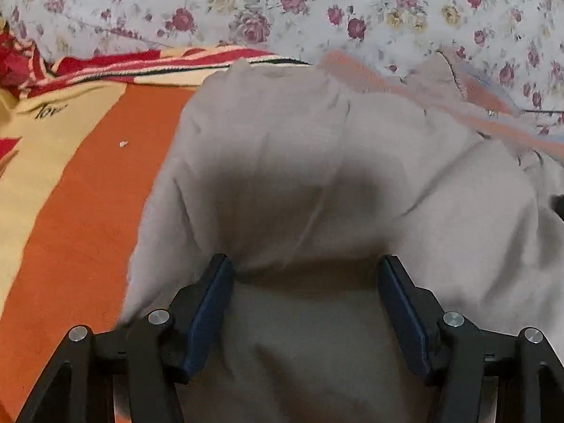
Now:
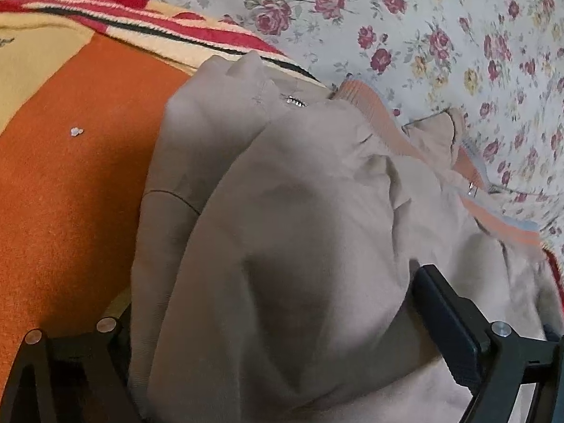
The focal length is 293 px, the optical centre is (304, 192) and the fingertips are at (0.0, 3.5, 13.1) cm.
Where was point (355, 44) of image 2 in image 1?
[328, 24]
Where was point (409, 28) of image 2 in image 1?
out of view
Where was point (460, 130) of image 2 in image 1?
[455, 63]
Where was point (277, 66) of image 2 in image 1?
[267, 64]
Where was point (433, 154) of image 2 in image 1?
[435, 92]
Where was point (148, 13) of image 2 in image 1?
[163, 59]
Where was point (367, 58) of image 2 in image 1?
[343, 31]
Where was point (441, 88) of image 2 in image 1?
[423, 32]
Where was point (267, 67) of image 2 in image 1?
[258, 67]
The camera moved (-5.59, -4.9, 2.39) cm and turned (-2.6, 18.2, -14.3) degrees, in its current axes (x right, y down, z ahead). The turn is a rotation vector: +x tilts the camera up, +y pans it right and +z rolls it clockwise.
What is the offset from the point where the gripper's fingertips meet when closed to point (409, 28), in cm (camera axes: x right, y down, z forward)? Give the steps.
In image 1: out of view, so can't triangulate
Estimated depth ≈ 21.8 cm
Right of the camera ≈ 9.4 cm
Down from the camera ≈ -14.6 cm
Offset = (right, down, depth) - fingertips = (9.4, -14.6, 21.8) - (0.0, 3.5, 13.1) = (9.4, -18.1, 8.7) cm
Between the fingers? no
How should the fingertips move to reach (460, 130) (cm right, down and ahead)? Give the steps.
In image 1: (455, 63)
Lens distortion: too large to triangulate
Estimated depth ≈ 25.4 cm
Right of the camera ≈ 15.3 cm
Down from the camera ≈ -6.1 cm
Offset = (right, down, depth) - fingertips = (15.3, -6.1, 25.4) - (0.0, 3.5, 13.1) = (15.3, -9.6, 12.3) cm
Between the fingers? no
